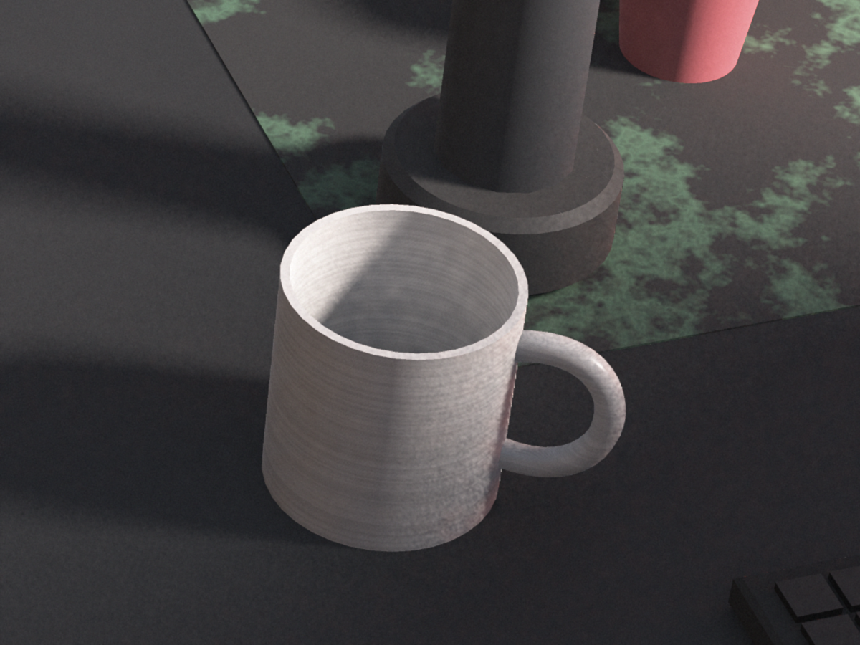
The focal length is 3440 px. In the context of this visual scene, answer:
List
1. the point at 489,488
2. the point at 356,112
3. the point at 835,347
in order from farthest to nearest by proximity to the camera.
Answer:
the point at 356,112 > the point at 835,347 > the point at 489,488

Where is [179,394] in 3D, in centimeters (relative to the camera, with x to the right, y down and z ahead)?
(-8.3, 2.4, 114.3)

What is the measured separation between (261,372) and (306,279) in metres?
0.067

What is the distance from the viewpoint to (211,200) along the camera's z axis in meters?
1.228

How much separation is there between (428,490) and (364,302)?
0.077 metres

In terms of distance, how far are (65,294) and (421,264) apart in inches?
5.43

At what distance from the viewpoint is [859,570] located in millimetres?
1084

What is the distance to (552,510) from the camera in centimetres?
111.7

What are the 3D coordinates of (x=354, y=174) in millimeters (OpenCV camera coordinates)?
(-27, -54, 1247)

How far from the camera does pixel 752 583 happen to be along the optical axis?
1079 millimetres

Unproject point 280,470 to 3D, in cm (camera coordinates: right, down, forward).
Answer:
(-4.8, 4.7, 109.7)

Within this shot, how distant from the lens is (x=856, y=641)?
105.9 centimetres

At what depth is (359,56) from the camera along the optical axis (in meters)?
1.306

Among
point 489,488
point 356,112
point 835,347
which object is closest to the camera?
point 489,488

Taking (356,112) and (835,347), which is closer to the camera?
(835,347)

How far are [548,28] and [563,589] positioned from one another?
192 millimetres

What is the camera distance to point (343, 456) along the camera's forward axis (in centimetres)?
107.2

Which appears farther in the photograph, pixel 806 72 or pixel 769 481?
pixel 806 72

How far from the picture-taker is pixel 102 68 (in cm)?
128.4

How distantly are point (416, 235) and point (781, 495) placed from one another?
150 millimetres

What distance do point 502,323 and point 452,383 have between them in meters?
0.052

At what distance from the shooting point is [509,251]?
1.091 metres

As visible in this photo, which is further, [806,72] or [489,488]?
[806,72]
